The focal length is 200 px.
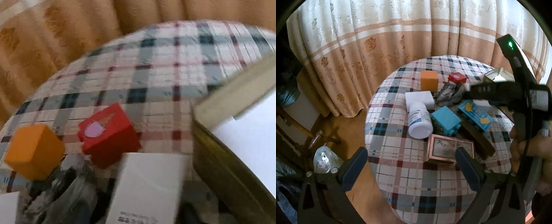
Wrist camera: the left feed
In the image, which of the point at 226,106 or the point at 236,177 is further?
the point at 226,106

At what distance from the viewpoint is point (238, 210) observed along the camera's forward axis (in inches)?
3.67

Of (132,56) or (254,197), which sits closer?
(254,197)

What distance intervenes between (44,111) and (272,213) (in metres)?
0.25

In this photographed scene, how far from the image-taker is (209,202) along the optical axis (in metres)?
0.12

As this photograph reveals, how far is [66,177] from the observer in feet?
0.40

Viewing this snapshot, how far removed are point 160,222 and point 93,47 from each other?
0.49 meters

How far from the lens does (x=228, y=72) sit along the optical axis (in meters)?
0.20

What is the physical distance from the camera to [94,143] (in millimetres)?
138

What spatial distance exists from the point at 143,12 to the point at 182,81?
0.22 metres

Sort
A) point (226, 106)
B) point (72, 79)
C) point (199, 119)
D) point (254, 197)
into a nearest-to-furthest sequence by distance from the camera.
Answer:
point (254, 197)
point (199, 119)
point (226, 106)
point (72, 79)

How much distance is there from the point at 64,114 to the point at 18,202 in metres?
0.11

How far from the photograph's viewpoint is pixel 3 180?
168 mm

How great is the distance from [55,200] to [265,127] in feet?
0.55

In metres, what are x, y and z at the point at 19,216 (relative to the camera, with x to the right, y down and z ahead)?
(-0.099, 0.080, 0.122)

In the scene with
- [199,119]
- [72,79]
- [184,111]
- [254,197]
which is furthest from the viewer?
[72,79]

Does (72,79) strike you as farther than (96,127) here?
Yes

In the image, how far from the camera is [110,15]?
0.36 m

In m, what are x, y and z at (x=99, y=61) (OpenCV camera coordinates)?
(-0.054, -0.074, 0.271)

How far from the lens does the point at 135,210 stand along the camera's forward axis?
0.10 m

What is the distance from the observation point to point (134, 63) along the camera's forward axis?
0.821 ft

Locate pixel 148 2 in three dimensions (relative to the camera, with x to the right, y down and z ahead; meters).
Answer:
(0.021, -0.217, 0.337)

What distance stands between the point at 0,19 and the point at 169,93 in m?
0.50
